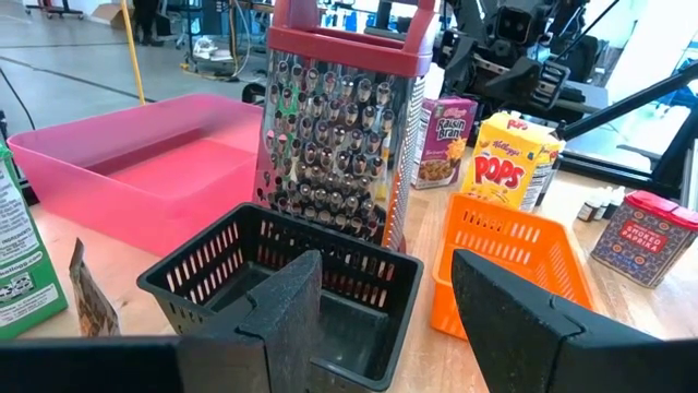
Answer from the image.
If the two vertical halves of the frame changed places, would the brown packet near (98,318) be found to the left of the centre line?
no
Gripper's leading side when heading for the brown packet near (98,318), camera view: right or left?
left
